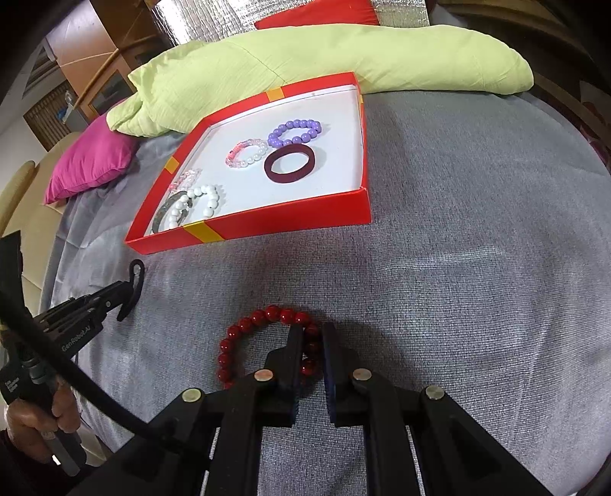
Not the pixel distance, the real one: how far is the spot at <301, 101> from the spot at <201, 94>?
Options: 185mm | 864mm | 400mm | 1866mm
185mm
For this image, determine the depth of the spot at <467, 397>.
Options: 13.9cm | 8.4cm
8.4cm
